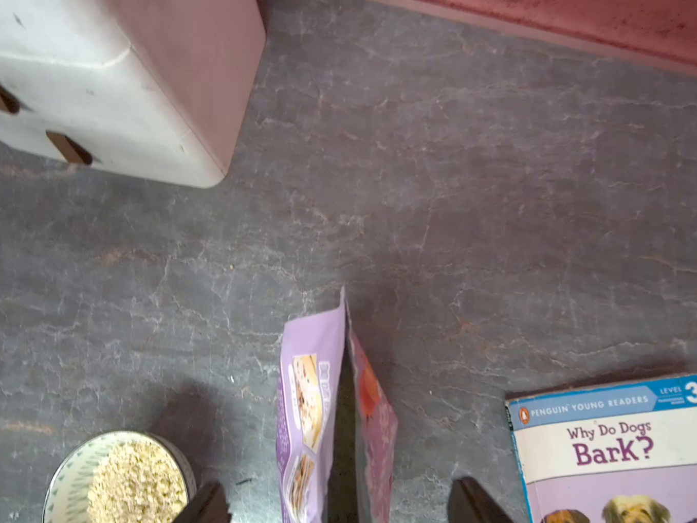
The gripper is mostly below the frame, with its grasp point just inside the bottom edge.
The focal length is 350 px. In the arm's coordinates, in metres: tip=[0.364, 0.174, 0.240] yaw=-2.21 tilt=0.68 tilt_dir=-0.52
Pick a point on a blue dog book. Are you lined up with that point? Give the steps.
Blue dog book: at (632, 480)
Spot straight below the gripper: (360, 417)
Offset right in the image ~ 0.220 m
Offset up in the image ~ -0.042 m
Image right, in the arm's axes = (cos(yaw), sin(yaw)) = (cos(-2.21), sin(-2.21)) = (-0.597, -0.803)
Image up, in the arm's axes = (-sin(yaw), cos(yaw)) = (0.803, -0.597)
Move = offset right * image right + offset up * image up = 0.220 * (-0.597, -0.803) + (-0.042) * (0.803, -0.597) = (-0.165, -0.152) m
New position = tip + move = (0.364, 0.174) + (-0.165, -0.152) = (0.199, 0.022) m
Length of the move = sqrt((-0.165)**2 + (-0.152)**2) = 0.224 m
Lined up (within 0.02 m)? 0.224 >= 0.02, so no
